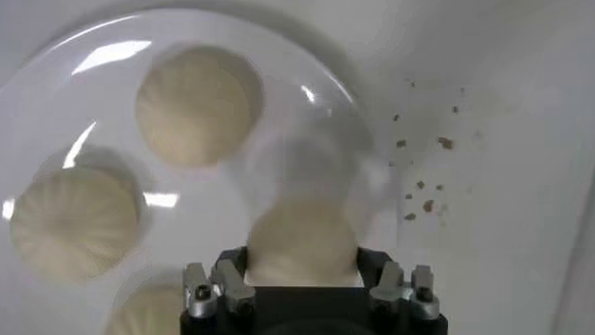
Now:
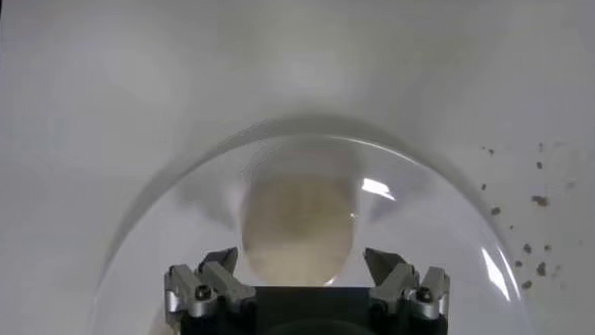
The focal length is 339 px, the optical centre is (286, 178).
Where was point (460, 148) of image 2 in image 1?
[382, 75]
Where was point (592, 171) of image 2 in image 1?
[503, 126]
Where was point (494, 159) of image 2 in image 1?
[413, 94]
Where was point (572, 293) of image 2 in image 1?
[450, 233]
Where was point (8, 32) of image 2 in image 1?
out of view
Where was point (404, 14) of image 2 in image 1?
out of view
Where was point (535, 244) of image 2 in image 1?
[428, 182]
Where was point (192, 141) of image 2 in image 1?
[107, 6]
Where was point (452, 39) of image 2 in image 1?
out of view
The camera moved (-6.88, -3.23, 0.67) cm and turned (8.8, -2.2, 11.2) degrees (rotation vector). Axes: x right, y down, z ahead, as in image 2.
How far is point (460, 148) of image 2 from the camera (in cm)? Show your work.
Match in image 1: (382, 75)
Lens distortion: small
Without the rotation = (382, 75) rotated by (-8.8, 2.2, -11.2) degrees = (376, 111)
Shift in x = 376 - 460 = -84 px
Pixels from centre = 376 - 286 = 90 px
Depth = (focal length * move right - pixels from centre * move ahead) / shift = (339 * (-6.88) - 90 * 0.67) / (-84) = (-2332.32 - 60.3) / (-84) = -2392.62 / (-84) = 28.5 cm
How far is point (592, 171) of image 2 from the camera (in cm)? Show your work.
Match in image 1: (503, 126)
Lens distortion: small
Without the rotation = (503, 126) rotated by (-8.8, 2.2, -11.2) degrees = (507, 135)
Shift in x = 507 - 592 = -85 px
Pixels from centre = 507 - 286 = 221 px
Depth = (focal length * move right - pixels from centre * move ahead) / shift = (339 * (-6.88) - 221 * 0.67) / (-85) = (-2332.32 - 148.07) / (-85) = -2480.39 / (-85) = 29.2 cm
